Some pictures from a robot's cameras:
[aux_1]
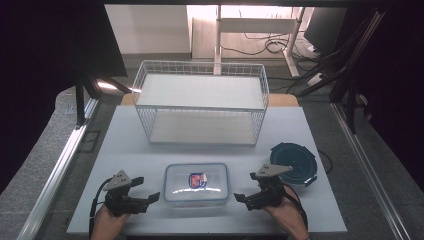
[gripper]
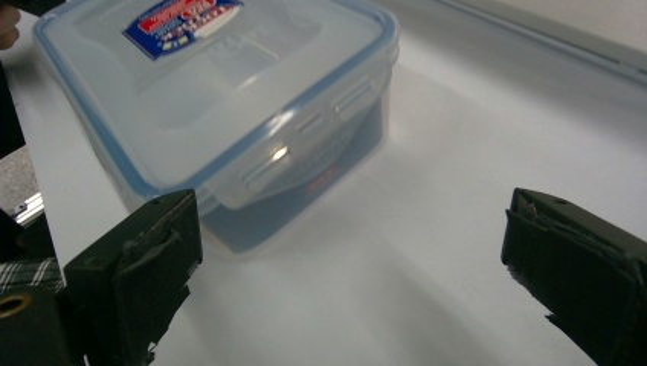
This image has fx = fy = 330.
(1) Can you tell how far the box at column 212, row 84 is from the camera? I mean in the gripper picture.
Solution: It's roughly 13.5 centimeters from the lens.
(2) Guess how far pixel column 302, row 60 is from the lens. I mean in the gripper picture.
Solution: Its depth is about 13.3 centimeters.
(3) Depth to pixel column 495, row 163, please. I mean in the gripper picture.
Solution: Approximately 16.9 centimeters.
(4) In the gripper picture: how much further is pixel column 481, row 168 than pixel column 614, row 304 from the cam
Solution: Roughly 10.9 centimeters.
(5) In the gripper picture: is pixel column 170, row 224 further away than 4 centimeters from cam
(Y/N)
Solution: Y.
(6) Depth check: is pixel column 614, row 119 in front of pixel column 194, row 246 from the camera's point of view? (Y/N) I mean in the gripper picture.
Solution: N.
